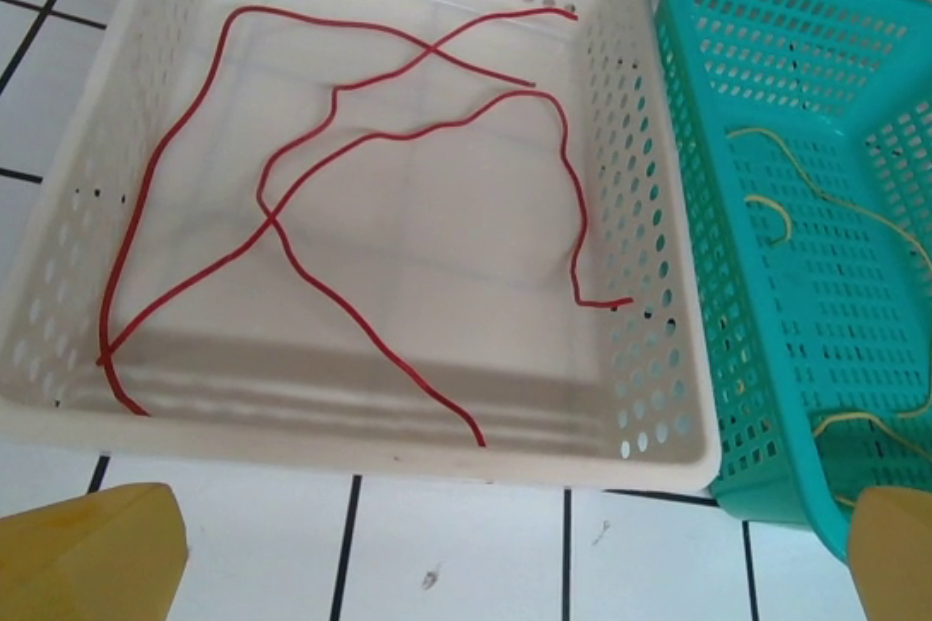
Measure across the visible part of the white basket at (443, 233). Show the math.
True size ≈ 25.3 cm
Opposite edges: (66, 141), (680, 185)
Apparent size = √((680 − 66)² + (185 − 141)²) = 616 px
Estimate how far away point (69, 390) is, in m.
0.26
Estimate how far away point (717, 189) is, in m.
0.30
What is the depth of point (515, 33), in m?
0.45
